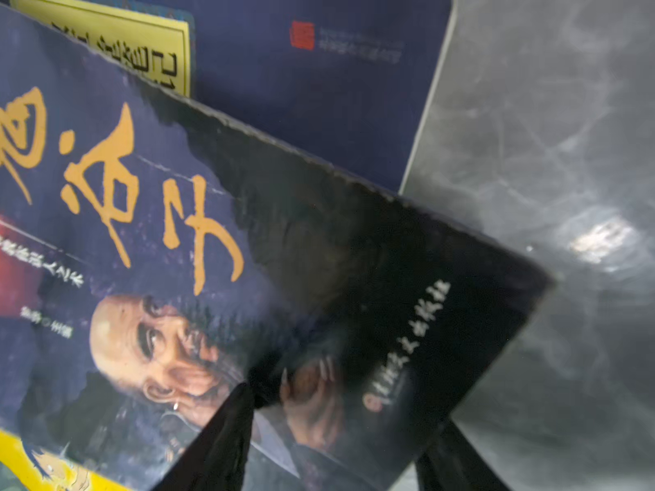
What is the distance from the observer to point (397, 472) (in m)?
0.076

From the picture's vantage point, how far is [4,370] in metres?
0.110

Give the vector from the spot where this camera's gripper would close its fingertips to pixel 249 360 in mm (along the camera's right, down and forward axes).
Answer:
(-22, -15, -12)

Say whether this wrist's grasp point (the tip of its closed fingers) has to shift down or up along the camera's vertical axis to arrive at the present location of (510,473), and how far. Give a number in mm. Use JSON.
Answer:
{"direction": "down", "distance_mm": 19}

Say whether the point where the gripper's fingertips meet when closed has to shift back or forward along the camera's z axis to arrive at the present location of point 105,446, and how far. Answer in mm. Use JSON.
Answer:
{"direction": "forward", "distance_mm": 17}

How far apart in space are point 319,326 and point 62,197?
3.54 inches

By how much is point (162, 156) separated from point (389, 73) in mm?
61

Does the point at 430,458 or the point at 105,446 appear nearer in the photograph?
the point at 430,458

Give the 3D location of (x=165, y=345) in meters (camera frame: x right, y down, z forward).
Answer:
(-0.055, 0.032, 0.094)

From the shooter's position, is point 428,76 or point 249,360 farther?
point 249,360

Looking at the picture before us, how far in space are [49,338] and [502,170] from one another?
15.8cm

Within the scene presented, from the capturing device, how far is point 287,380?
8.0cm

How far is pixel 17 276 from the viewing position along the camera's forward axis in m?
0.098

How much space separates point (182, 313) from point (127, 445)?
0.224 feet

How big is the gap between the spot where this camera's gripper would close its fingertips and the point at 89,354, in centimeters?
8.7

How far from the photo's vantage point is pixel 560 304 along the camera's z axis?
0.071m

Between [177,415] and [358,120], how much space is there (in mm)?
113

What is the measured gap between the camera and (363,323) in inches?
2.62

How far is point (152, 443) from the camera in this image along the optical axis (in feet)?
0.359

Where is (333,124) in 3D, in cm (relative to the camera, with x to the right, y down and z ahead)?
(0.2, -3.1, 7.4)

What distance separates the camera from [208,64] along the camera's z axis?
8.0 centimetres

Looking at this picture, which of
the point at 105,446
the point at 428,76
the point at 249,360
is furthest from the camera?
the point at 105,446

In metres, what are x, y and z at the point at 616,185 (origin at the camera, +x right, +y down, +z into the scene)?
(0.063, -0.012, 0.060)

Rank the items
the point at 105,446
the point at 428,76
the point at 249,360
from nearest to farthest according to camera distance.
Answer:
1. the point at 428,76
2. the point at 249,360
3. the point at 105,446

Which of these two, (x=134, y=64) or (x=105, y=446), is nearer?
(x=134, y=64)

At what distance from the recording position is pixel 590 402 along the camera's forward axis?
7.4 centimetres
